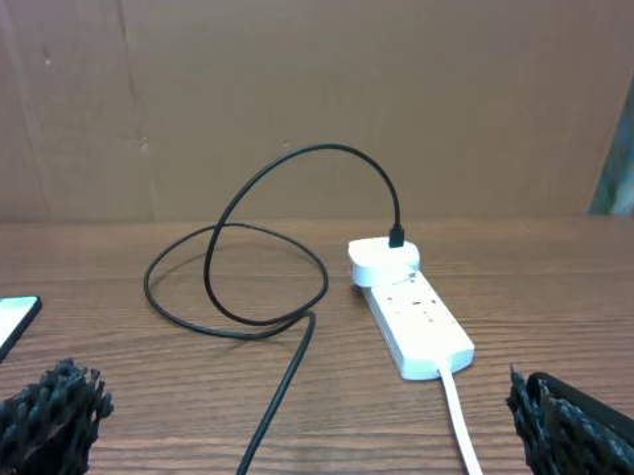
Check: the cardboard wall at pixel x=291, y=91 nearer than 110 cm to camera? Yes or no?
yes

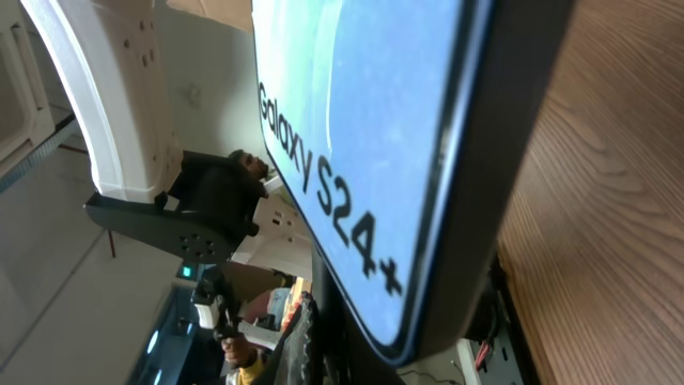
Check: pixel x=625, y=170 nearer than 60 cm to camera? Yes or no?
yes

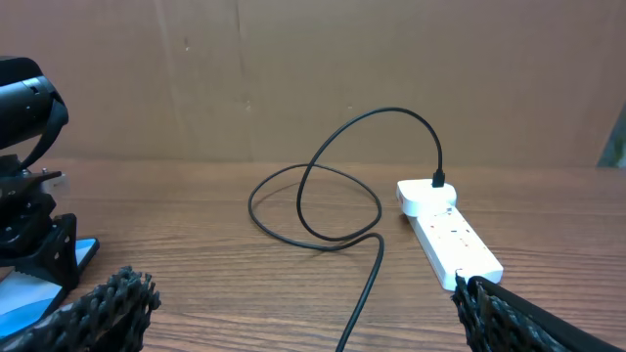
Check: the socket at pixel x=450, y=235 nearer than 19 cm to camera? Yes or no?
no

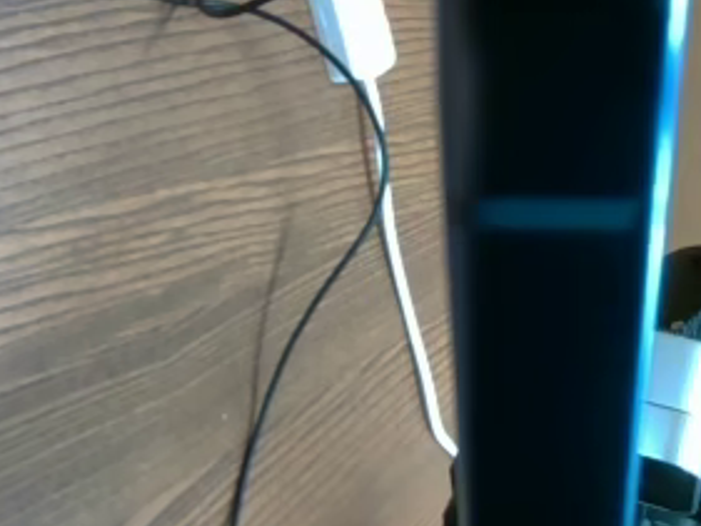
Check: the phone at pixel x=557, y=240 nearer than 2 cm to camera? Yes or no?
no

